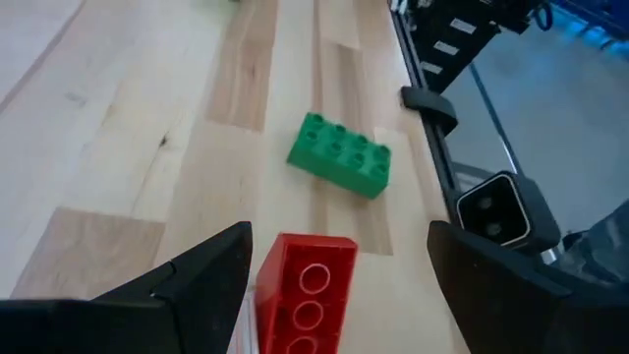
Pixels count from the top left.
> What would you say the width of the green brick @ (338,164) is (mm)? Digits only.
37
> Length of the green brick @ (338,164) (longest side) (mm)? Digits only.
62
> As seen in the photo, which lies farther from the camera: the red brick @ (306,294) or the green brick @ (338,164)?
green brick
> Tell me the distance between the green brick @ (338,164) and the red brick @ (306,294). Answer in mm. Digits only.
92
